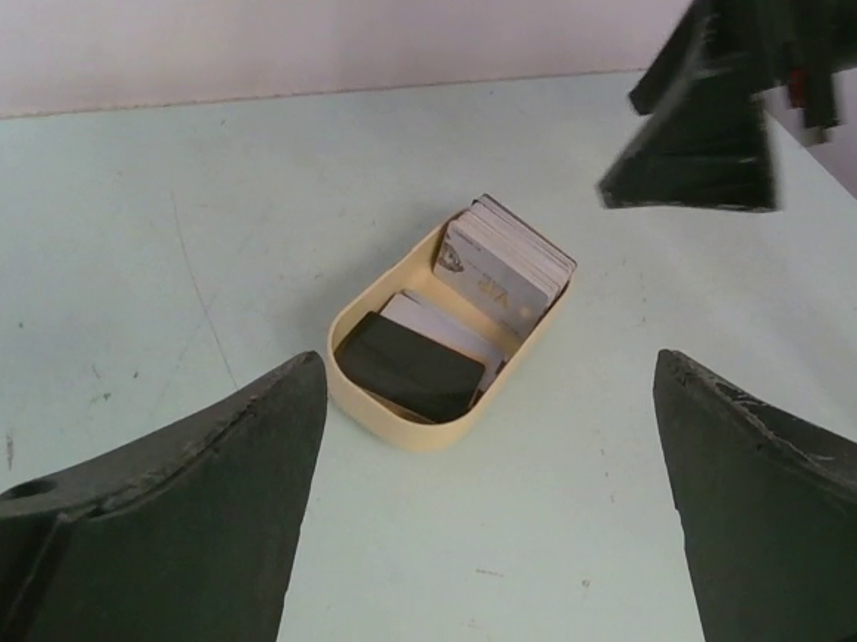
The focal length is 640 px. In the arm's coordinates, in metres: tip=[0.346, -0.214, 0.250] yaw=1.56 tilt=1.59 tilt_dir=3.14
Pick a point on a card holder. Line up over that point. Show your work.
Card holder: at (421, 435)
Where the gripper would land: (371, 620)
Offset right in the image ~ 0.014 m
Offset up in the image ~ 0.092 m
Image right, in the arm's axes = (cos(yaw), sin(yaw)) = (cos(1.56), sin(1.56)) = (0.011, 1.000)
Image up, in the arm's axes = (-sin(yaw), cos(yaw)) = (-1.000, 0.011)
Move = offset right * image right + offset up * image up = 0.014 * (0.011, 1.000) + 0.092 * (-1.000, 0.011) = (-0.092, 0.015) m
New position = tip + move = (0.346, -0.214) + (-0.092, 0.015) = (0.254, -0.199) m
Length of the move = sqrt((-0.092)**2 + 0.015**2) = 0.093 m
Lined up before moving (within 0.02 m)? 0.093 >= 0.02, so no
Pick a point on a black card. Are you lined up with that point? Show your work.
Black card: at (390, 360)
Where the gripper would land: (371, 620)
Offset right in the image ~ -0.009 m (measured in the arm's xy plane; from this camera angle, the point appears right of the landing spot)
Offset up in the image ~ 0.145 m
Image right, in the arm's axes = (cos(yaw), sin(yaw)) = (cos(1.56), sin(1.56)) = (0.011, 1.000)
Image up, in the arm's axes = (-sin(yaw), cos(yaw)) = (-1.000, 0.011)
Move = offset right * image right + offset up * image up = -0.009 * (0.011, 1.000) + 0.145 * (-1.000, 0.011) = (-0.145, -0.007) m
New position = tip + move = (0.346, -0.214) + (-0.145, -0.007) = (0.201, -0.221) m
Length of the move = sqrt((-0.145)**2 + (-0.007)**2) = 0.145 m
Lined up (within 0.02 m)? 0.145 >= 0.02, so no
